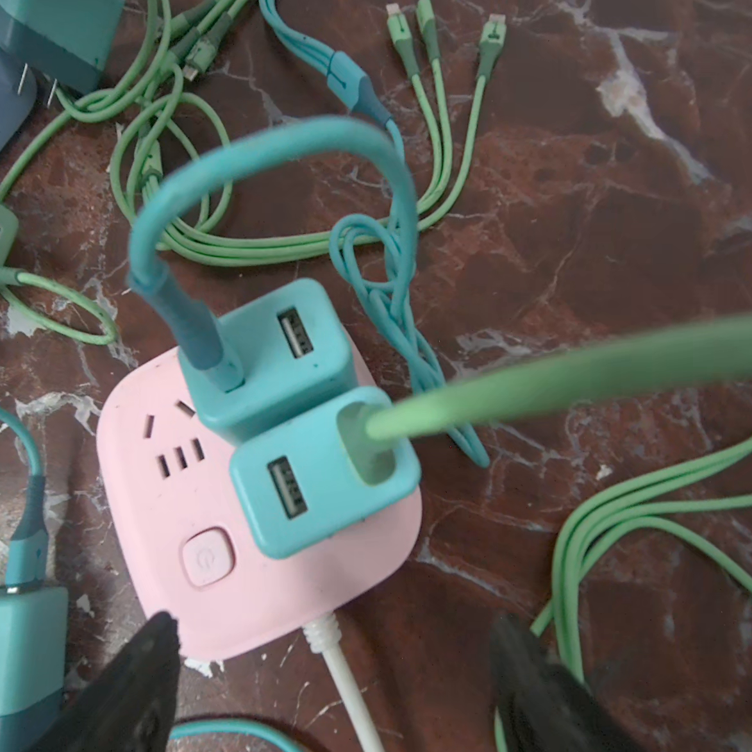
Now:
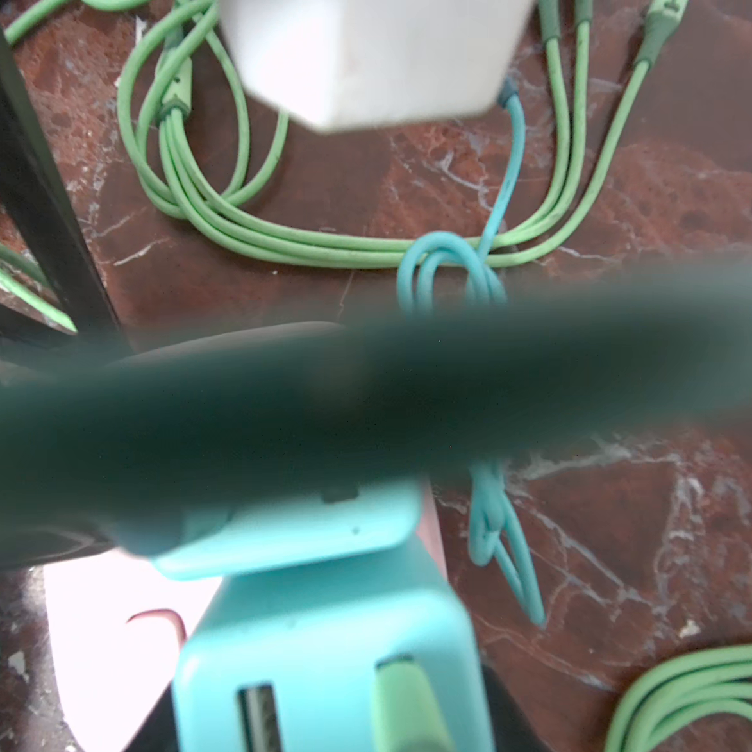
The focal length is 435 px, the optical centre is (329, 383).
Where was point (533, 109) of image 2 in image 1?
[411, 124]
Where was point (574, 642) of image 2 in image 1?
[515, 500]
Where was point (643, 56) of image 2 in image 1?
[481, 72]
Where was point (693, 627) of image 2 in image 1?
[606, 470]
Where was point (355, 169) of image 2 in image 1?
[288, 192]
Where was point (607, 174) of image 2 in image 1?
[472, 157]
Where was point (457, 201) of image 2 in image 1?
[367, 198]
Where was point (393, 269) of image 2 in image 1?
[326, 252]
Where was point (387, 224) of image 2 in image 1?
[318, 224]
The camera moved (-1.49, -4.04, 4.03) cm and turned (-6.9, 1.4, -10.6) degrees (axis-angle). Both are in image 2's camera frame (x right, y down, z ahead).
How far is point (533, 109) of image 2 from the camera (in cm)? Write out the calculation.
Match in image 1: (411, 124)
Lens distortion: small, but non-square pixels can throw off triangulation
Depth ~ 15.3 cm
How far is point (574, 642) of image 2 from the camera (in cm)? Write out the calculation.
Match in image 1: (515, 500)
Lens distortion: small, but non-square pixels can throw off triangulation
Depth ~ 13.2 cm
